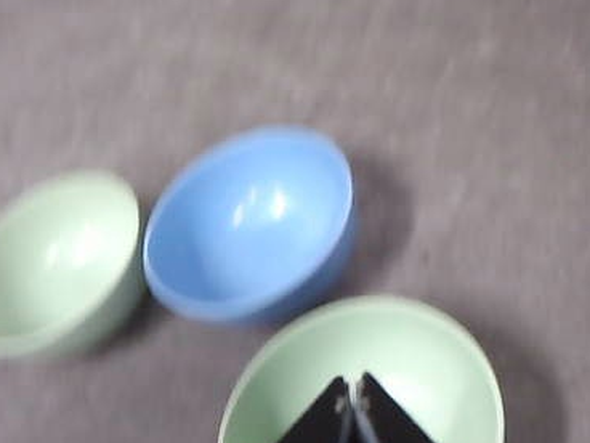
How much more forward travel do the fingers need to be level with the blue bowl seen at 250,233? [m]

0.341 metres

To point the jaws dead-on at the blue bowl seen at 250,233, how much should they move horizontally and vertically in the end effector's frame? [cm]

Left by 6.8 centimetres, then down by 9.0 centimetres

